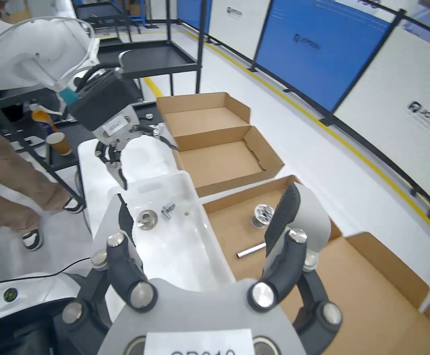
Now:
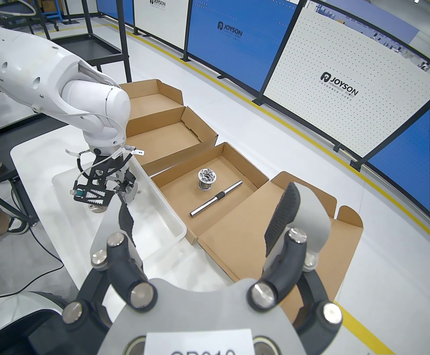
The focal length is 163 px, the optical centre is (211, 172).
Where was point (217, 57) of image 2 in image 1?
[285, 70]
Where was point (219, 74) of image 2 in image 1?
[285, 88]
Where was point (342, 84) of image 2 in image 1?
out of view
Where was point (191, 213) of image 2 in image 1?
[238, 254]
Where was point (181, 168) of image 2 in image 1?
[236, 196]
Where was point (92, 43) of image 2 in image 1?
[169, 50]
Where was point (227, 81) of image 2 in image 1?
[294, 95]
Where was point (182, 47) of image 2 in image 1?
[251, 57]
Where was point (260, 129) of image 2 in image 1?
[322, 155]
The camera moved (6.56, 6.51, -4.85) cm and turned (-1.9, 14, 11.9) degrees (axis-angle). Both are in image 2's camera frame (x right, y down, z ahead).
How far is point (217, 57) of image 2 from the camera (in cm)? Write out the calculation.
In image 1: (285, 70)
Lens distortion: too large to triangulate
Depth by eye: about 203.7 cm
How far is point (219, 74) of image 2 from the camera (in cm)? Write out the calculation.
In image 1: (285, 88)
Lens distortion: small
With the camera's turn undone = (285, 88) rotated by (1.9, -14, -11.9) degrees = (224, 78)
Shift in x = 224 - 219 = 5 px, too small to triangulate
Depth by eye: about 220.9 cm
